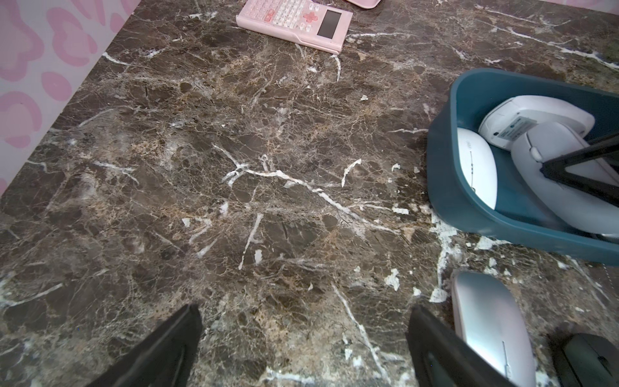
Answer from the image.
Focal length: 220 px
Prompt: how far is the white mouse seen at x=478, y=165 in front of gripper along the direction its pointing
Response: Approx. 148 millimetres.

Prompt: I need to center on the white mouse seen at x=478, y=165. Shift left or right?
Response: Right!

